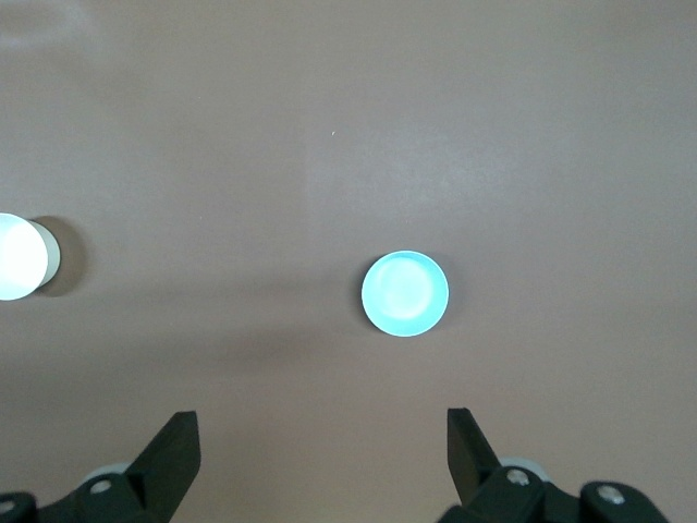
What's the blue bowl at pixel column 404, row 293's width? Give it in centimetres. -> 12.4 cm
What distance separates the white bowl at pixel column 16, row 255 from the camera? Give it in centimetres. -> 58.0 cm
